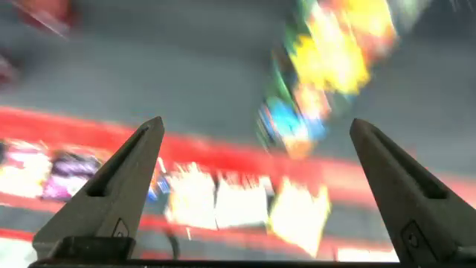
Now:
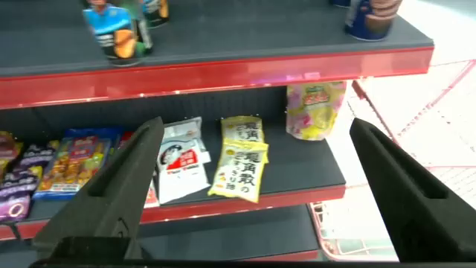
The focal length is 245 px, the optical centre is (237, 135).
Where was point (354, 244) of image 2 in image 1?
out of view
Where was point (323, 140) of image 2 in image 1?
hidden
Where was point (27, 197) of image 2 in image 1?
[81, 176]
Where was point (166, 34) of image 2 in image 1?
hidden
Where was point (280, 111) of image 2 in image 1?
hidden
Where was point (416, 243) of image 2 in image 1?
on the gripper
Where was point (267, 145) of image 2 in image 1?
hidden
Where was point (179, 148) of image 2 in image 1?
hidden
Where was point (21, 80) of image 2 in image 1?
hidden
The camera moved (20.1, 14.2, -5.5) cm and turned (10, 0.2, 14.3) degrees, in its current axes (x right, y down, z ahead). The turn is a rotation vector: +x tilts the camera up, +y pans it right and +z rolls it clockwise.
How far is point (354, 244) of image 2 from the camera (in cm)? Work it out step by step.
Same point in image 1: out of view, so can't triangulate
Estimated depth ≈ 97.2 cm
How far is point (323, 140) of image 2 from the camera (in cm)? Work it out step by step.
Same point in image 1: hidden, so can't triangulate
Estimated depth ≈ 77.8 cm
